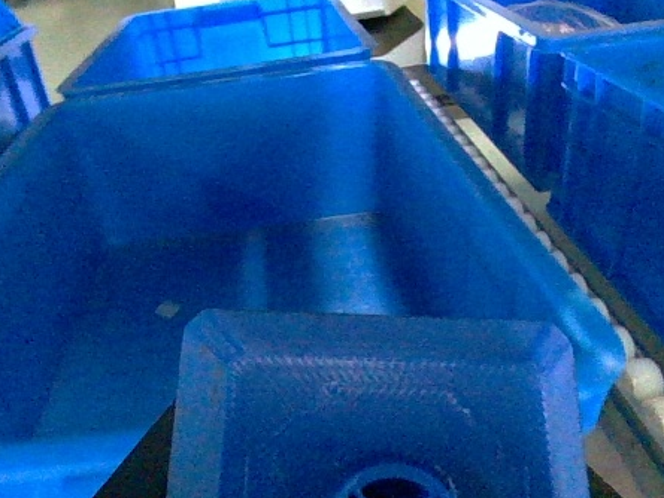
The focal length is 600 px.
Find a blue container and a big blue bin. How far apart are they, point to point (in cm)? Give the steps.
Blue container: at (361, 456), depth ≈ 6.1 cm
Big blue bin: at (660, 196), depth ≈ 42.4 cm
Offset across the image ≈ 25.5 cm
Depth offset = 42.4 - 6.1 = 36.3 cm
Total distance = sqrt(offset across the image^2 + depth offset^2) = sqrt(25.5^2 + 36.3^2) = 44.4 cm
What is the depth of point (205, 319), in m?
0.069
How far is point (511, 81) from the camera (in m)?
0.668
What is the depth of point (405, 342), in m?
0.064
